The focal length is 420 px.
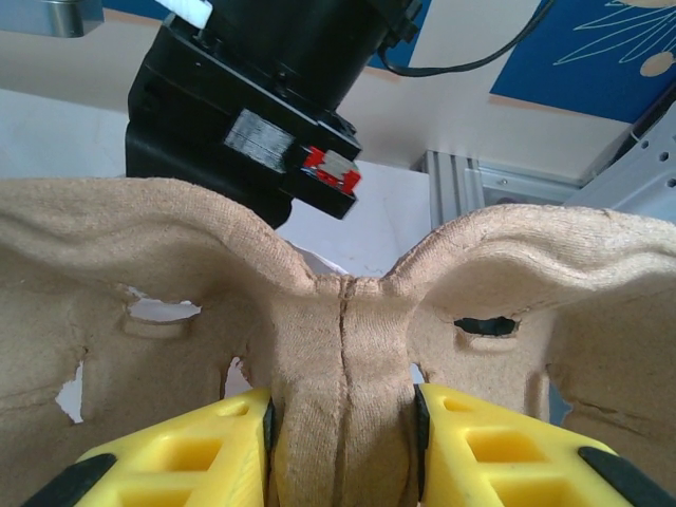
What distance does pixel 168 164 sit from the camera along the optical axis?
0.128m

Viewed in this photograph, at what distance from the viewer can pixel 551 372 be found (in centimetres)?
12.3

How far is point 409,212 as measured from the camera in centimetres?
60.6

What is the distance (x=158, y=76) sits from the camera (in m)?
0.115

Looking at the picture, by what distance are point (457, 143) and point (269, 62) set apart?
1.978 feet

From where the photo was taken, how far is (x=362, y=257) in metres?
0.550

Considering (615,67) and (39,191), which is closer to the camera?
(39,191)

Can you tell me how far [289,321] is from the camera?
84 mm

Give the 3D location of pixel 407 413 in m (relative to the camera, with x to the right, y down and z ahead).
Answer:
(0.013, 0.031, 0.080)

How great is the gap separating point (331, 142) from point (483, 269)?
0.184 feet

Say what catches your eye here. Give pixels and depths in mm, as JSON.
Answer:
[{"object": "pulp cup carrier", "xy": [158, 243], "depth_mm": 85}]

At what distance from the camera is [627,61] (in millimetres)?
537

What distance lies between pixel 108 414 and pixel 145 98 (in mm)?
88

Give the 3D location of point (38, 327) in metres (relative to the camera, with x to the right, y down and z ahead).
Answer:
(-0.074, 0.019, 0.102)

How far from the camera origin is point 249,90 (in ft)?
0.355

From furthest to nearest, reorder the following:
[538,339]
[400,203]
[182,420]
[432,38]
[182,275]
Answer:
[400,203], [432,38], [538,339], [182,275], [182,420]

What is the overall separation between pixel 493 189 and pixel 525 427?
2.126 ft

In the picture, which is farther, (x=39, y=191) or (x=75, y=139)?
(x=75, y=139)
